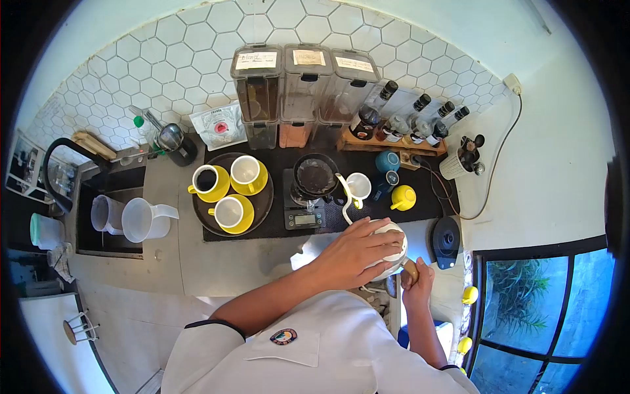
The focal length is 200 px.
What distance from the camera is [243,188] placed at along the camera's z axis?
0.606 meters

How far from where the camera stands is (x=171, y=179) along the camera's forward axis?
0.589 meters

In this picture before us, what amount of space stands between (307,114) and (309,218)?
1.201 ft

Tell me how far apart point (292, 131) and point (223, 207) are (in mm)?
329

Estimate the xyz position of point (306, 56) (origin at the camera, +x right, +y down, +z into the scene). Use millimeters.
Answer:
(-15, -316, 337)

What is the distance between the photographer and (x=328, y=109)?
20.05 inches

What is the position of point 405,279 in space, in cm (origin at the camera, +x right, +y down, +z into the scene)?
(19.5, 15.3, 37.3)

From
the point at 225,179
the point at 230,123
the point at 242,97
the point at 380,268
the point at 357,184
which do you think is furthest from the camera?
the point at 357,184

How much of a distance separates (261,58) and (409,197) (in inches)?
25.04

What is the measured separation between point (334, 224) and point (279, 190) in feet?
0.684

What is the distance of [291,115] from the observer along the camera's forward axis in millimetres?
502

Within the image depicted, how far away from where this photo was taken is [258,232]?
0.610 m

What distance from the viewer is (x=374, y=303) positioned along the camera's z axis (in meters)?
1.471

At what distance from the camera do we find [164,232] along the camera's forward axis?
53.5cm

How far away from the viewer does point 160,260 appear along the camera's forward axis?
1.702 ft

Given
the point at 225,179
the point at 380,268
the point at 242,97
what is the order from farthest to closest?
the point at 225,179
the point at 242,97
the point at 380,268

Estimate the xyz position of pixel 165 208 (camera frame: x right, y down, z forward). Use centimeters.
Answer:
(-44.7, 0.5, 49.3)

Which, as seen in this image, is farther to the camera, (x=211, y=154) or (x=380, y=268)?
(x=211, y=154)

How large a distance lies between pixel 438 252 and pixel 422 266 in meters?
0.487

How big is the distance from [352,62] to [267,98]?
0.207m

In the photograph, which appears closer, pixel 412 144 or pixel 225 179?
pixel 225 179

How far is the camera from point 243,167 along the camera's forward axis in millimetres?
624

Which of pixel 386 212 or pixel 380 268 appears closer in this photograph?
pixel 380 268
